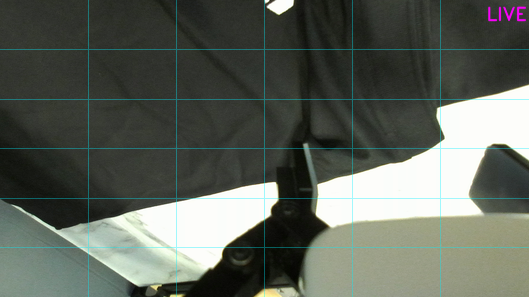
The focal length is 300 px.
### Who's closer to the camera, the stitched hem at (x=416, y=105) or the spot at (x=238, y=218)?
The stitched hem at (x=416, y=105)

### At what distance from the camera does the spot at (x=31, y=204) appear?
43.2 cm

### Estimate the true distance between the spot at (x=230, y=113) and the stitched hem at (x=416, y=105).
14.5 cm

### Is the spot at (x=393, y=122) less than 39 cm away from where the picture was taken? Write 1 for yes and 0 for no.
1

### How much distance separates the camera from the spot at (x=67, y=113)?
30.0 cm

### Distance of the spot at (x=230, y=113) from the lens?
25.8 cm

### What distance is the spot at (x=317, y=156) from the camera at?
25.6 cm

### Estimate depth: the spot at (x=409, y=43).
18.6 cm

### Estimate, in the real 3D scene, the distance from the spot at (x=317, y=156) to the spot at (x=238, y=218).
15.9 cm

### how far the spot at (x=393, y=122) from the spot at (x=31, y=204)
49.4 cm

